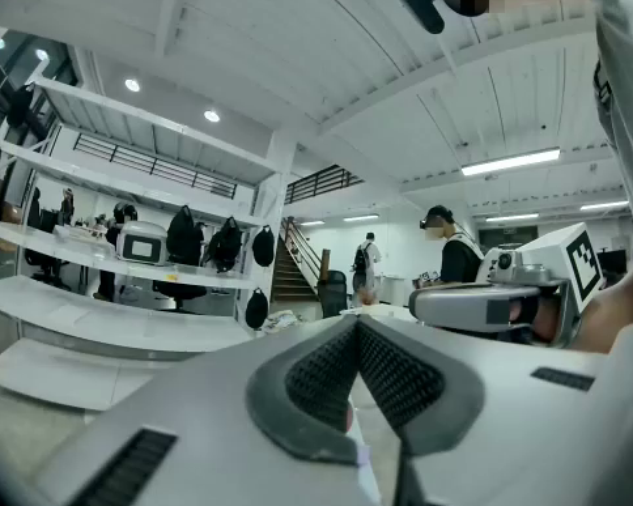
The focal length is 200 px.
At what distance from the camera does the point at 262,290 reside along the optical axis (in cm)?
135.4

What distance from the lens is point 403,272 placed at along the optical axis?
4.249 meters

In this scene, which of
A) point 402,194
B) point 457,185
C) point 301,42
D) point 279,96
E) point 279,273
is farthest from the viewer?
point 279,273

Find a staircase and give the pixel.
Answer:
[298, 259]

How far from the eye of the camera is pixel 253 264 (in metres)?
1.736

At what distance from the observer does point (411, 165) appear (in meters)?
2.637

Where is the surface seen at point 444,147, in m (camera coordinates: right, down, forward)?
(1.663, -1.377, 1.993)

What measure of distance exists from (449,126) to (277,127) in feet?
6.640

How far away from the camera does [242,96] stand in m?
1.660

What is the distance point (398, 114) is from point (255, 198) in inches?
69.64

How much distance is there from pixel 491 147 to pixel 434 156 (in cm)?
79.8

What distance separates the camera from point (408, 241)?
4.249m

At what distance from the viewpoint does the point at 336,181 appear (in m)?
4.916

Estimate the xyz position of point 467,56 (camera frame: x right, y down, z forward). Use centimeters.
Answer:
(104.3, -139.7, 70.9)

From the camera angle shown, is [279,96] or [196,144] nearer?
[196,144]

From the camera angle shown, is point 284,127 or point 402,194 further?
point 402,194

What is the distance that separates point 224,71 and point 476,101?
2.586 metres

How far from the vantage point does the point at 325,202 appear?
5438 millimetres
